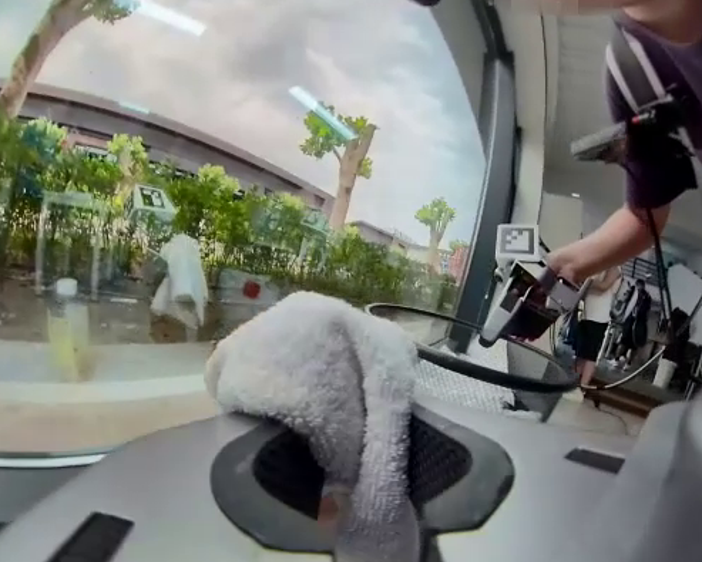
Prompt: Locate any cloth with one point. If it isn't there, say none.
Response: (325, 386)

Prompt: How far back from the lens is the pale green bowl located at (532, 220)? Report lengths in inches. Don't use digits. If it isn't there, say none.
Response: none

